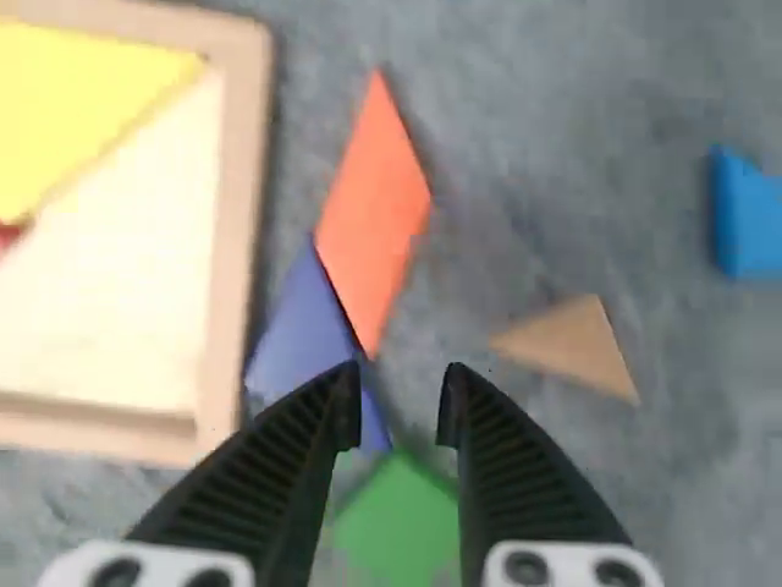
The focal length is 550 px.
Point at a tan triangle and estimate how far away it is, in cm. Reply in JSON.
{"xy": [573, 346], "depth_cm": 16.5}
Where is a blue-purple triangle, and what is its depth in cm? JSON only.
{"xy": [296, 341], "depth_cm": 16.2}
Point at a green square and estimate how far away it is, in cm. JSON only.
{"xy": [397, 520], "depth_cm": 17.4}
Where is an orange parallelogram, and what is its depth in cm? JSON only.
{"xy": [373, 214], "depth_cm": 15.3}
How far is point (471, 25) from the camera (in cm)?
14.8
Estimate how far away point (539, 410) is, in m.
0.174
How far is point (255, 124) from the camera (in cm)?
14.5
